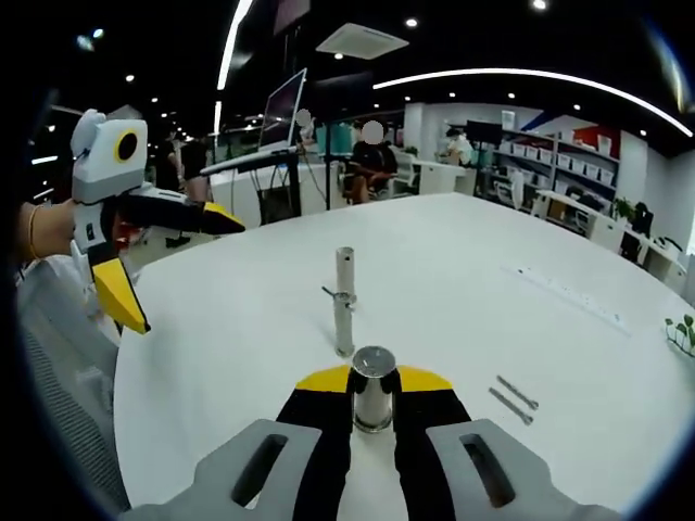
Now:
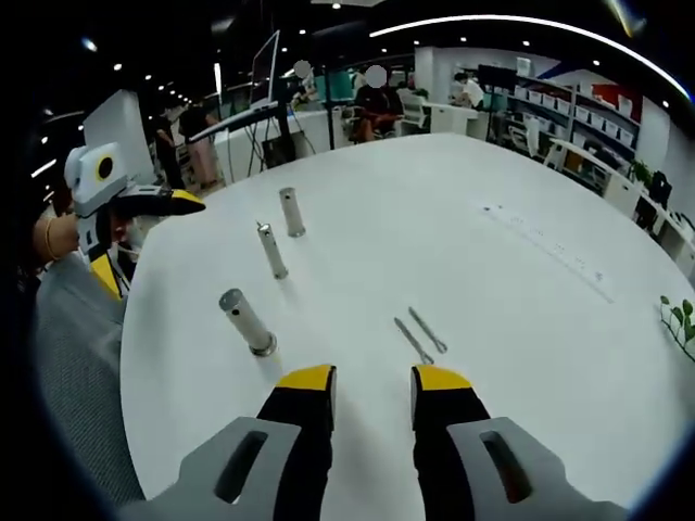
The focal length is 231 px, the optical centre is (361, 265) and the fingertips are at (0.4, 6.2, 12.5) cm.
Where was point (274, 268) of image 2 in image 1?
[339, 342]
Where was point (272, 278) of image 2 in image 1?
[332, 352]
